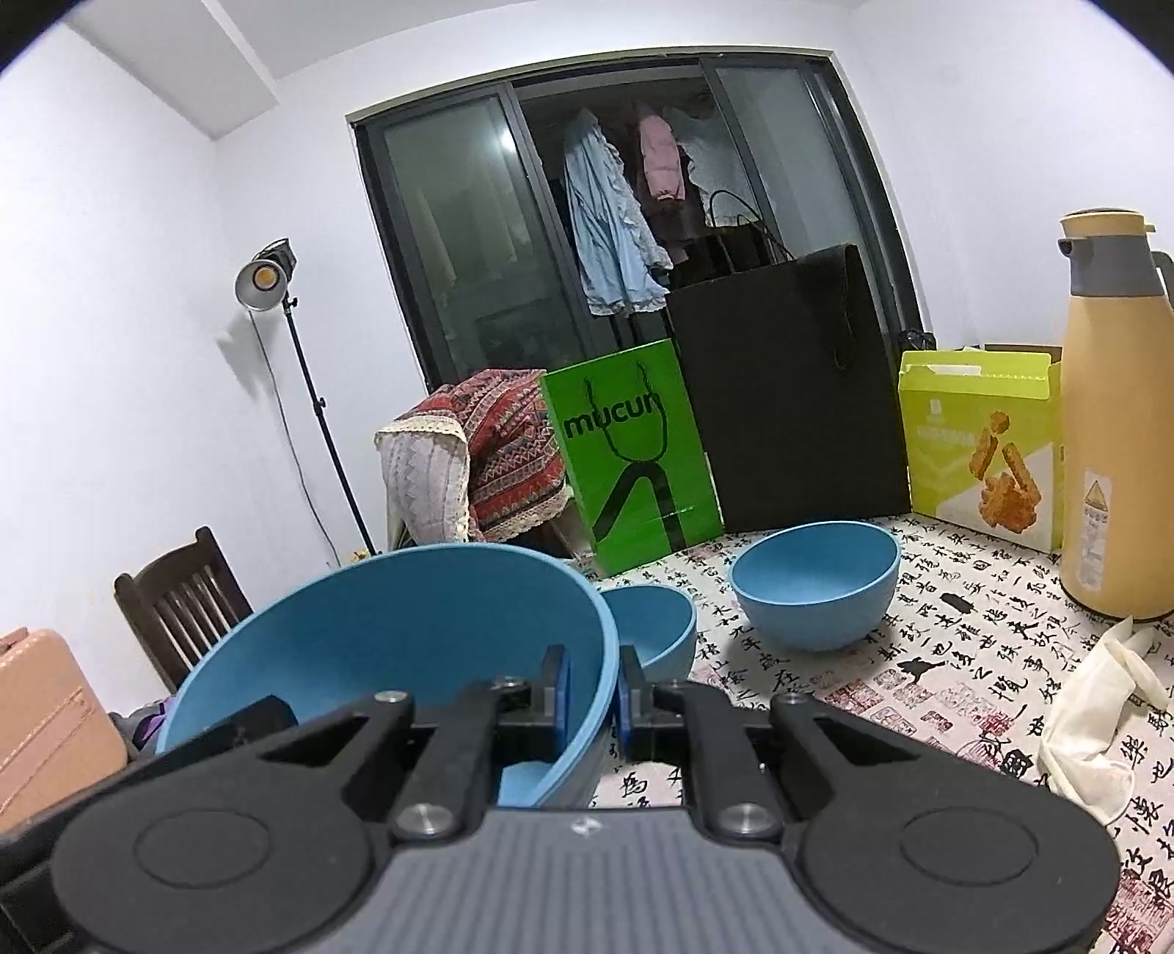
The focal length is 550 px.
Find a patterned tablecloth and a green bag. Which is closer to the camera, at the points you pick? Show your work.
Patterned tablecloth: at (947, 632), depth ≈ 38.3 cm
Green bag: at (632, 456), depth ≈ 69.6 cm
Comparison: 38.3 < 69.6
Answer: patterned tablecloth
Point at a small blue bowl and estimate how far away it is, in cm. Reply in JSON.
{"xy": [654, 624], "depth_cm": 48.8}
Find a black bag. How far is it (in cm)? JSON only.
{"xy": [786, 390], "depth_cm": 62.7}
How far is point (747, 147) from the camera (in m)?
2.020
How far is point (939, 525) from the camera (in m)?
0.554
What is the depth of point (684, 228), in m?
2.716
